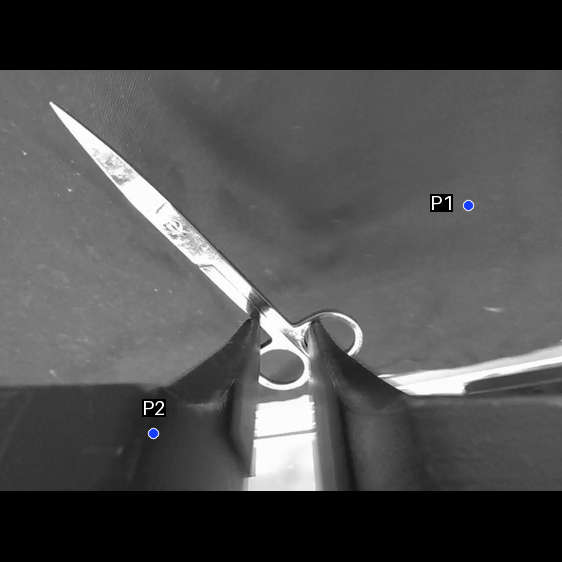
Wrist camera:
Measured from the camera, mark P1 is 0.146 m away.
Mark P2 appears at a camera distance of 0.039 m.
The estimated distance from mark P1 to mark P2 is 0.150 m.
